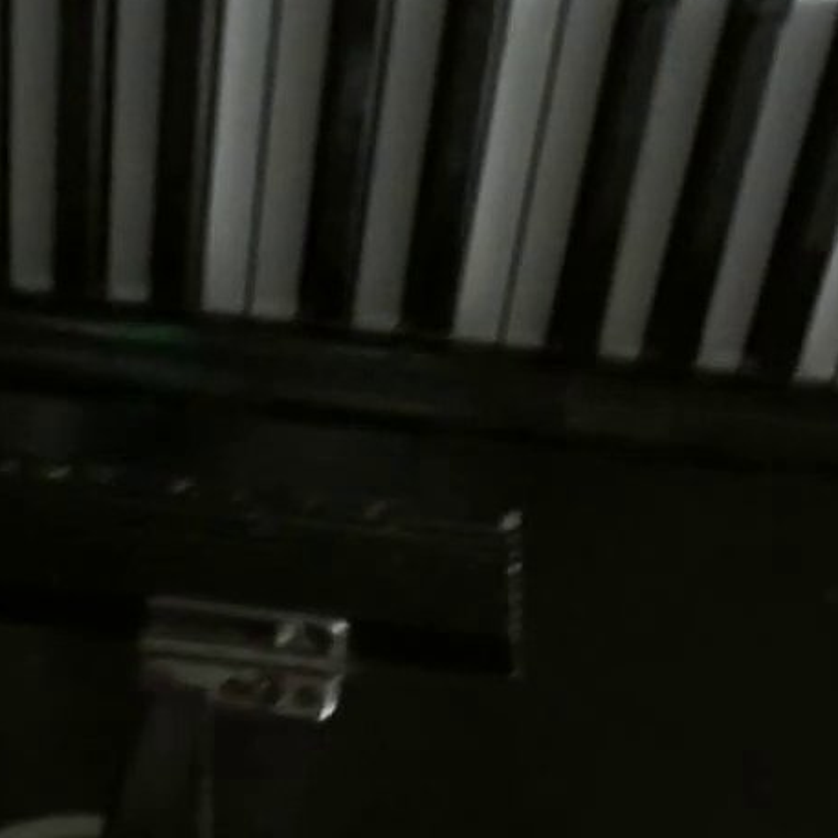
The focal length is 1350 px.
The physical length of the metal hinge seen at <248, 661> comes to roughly 2in.
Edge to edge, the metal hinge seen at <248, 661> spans 1in.
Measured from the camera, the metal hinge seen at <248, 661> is 11in away.
